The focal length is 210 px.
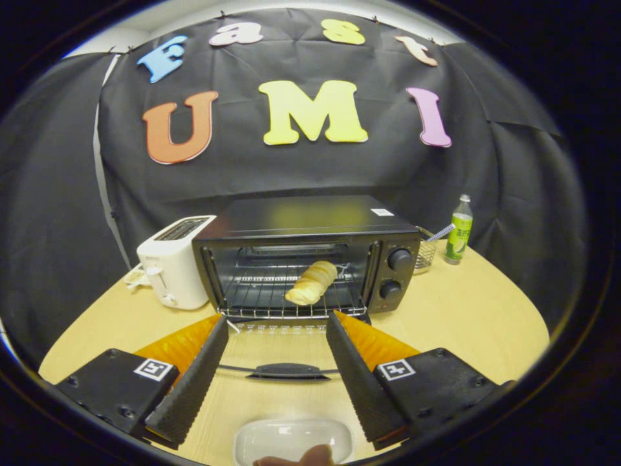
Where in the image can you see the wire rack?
(261,298)

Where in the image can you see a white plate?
(290, 437)

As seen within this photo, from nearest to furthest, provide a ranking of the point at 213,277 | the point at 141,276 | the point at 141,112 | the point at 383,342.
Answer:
the point at 383,342
the point at 213,277
the point at 141,276
the point at 141,112

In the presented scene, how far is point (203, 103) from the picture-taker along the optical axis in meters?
0.521

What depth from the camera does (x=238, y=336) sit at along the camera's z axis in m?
0.273

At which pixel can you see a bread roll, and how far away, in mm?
(311, 283), 293 mm

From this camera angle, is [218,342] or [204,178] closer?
[218,342]

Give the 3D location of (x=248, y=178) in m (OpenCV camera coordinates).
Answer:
(-0.191, -0.200, 0.617)

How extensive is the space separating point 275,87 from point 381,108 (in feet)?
1.257

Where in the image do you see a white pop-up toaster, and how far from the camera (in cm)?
(175, 269), 28.4 cm

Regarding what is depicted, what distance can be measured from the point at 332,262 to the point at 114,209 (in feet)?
2.962

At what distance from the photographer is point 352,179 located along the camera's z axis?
0.644 meters

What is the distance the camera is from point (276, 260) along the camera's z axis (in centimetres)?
44.3

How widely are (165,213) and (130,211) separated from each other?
0.645ft

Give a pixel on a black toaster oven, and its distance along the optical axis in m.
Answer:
(306, 223), 0.290 m

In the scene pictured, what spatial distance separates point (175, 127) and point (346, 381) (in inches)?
33.33

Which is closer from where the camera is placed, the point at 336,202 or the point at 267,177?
the point at 336,202

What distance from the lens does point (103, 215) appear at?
52.6 centimetres

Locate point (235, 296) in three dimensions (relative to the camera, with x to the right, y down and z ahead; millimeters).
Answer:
(-128, 126, 329)

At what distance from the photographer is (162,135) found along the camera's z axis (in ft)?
1.725

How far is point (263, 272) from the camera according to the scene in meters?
0.402

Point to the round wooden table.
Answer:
(475, 316)

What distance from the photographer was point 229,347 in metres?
0.250
